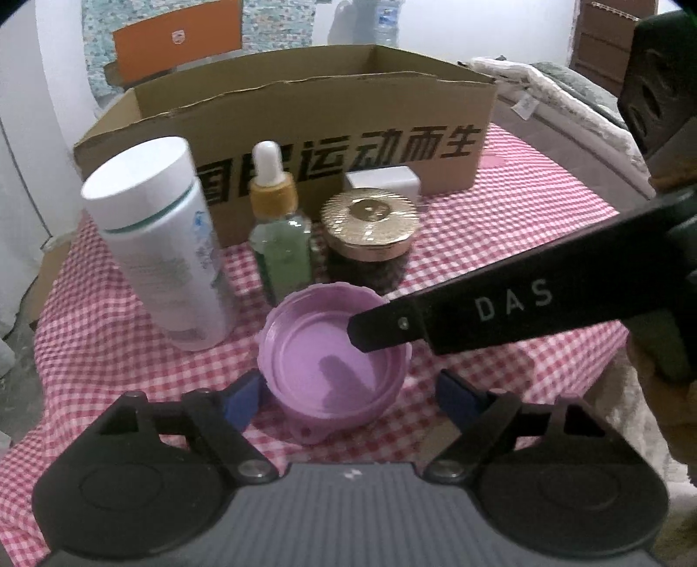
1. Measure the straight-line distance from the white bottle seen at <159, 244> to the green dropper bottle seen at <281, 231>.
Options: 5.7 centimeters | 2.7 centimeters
5.7 centimeters
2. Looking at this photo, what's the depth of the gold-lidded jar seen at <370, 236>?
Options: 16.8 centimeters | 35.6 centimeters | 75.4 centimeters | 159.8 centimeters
16.8 centimeters
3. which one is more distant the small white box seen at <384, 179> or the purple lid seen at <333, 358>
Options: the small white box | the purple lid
the small white box
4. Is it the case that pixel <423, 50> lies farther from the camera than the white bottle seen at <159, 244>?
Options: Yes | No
Yes
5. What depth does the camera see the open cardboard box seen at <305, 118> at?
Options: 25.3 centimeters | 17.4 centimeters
17.4 centimeters
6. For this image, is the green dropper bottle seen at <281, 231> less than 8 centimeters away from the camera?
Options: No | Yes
No
